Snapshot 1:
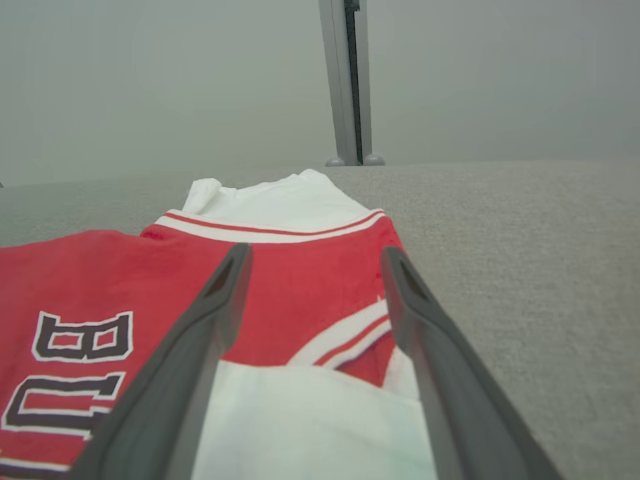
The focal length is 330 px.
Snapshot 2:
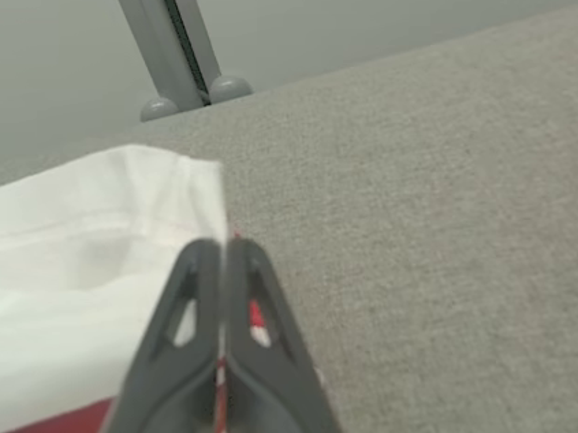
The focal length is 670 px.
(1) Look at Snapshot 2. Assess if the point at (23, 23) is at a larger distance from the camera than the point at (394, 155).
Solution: yes
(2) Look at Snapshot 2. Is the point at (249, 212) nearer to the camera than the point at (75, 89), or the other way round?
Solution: the point at (249, 212)
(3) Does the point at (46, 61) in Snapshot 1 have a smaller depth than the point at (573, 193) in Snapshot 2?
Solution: no
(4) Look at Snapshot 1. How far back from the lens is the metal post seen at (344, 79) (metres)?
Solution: 0.528m
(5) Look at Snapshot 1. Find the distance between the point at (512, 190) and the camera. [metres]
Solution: 0.235m
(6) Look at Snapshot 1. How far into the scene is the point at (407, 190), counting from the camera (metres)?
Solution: 0.254m
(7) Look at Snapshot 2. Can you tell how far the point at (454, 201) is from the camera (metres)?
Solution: 0.216m
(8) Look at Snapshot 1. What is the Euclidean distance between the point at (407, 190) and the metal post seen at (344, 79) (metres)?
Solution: 0.352m
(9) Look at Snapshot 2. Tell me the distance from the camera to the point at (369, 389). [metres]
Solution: 0.166m
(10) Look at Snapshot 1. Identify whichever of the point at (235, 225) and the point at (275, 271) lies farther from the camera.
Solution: the point at (235, 225)
